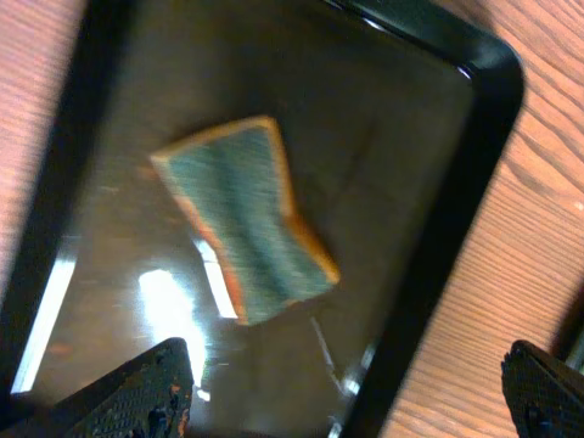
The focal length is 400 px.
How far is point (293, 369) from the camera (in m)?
0.23
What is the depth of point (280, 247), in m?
0.19
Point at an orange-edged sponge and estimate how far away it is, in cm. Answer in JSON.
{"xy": [248, 219], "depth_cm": 18.2}
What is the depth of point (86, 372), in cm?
20.6
